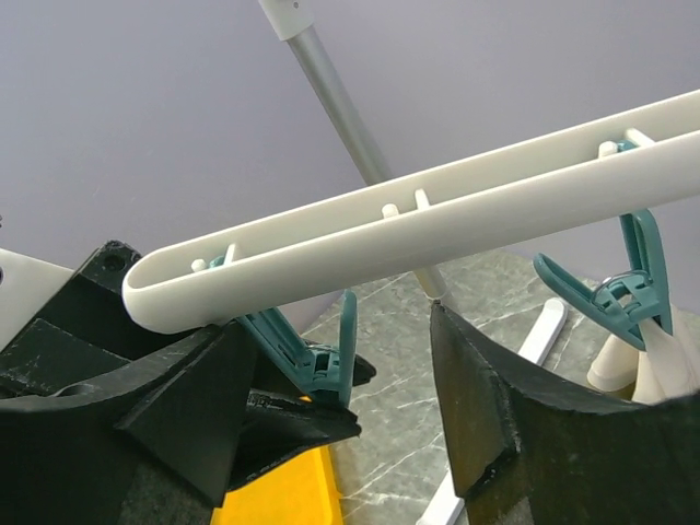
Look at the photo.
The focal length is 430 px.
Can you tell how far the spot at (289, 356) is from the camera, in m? 0.147
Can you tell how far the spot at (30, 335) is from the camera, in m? 0.149
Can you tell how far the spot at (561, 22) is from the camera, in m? 0.417
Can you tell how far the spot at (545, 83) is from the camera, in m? 0.480
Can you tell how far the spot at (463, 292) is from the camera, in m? 0.762
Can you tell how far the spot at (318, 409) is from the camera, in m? 0.154
